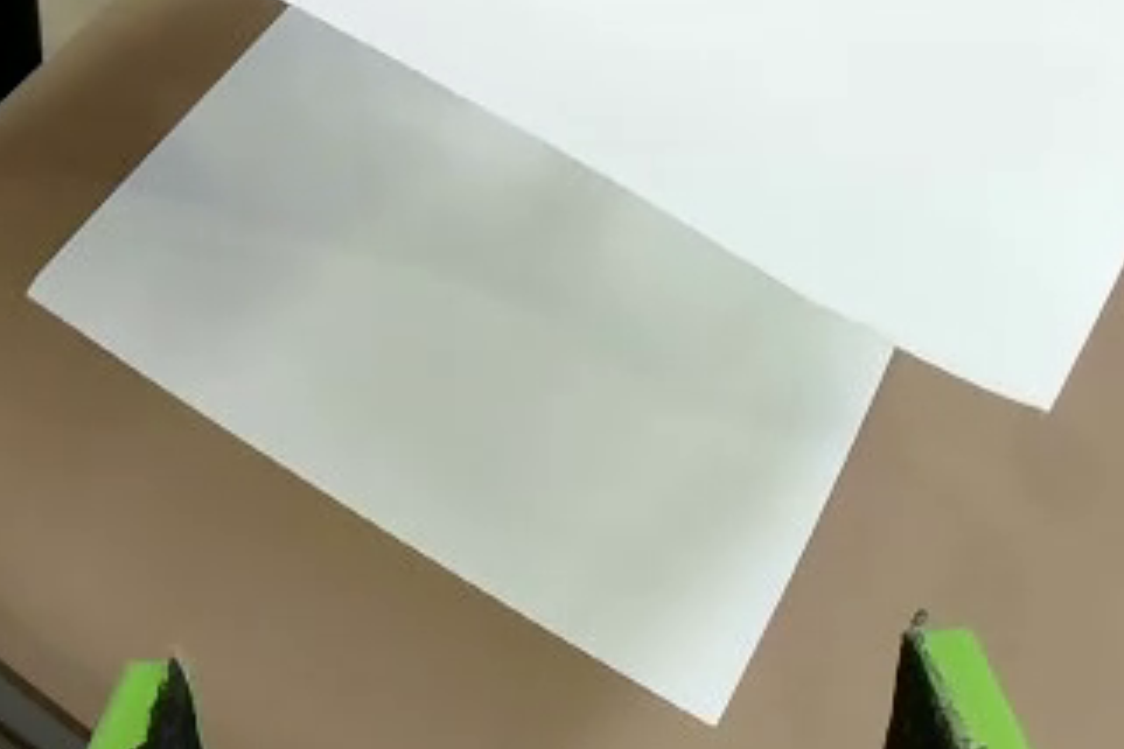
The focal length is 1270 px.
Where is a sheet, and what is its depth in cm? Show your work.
Pixel: (604, 421)
Opposite edges: (150, 157), (807, 539)
Span in pixels = √((807 − 150)² + (539 − 157)²) = 760 px
Real span ≈ 29.4 cm
Depth = focal length × real span ÷ span in pixels = 1270 × 29.4 ÷ 760 = 49.1 cm
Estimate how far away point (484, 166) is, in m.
0.515
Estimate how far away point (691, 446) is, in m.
0.468
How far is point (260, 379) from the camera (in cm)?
45.4
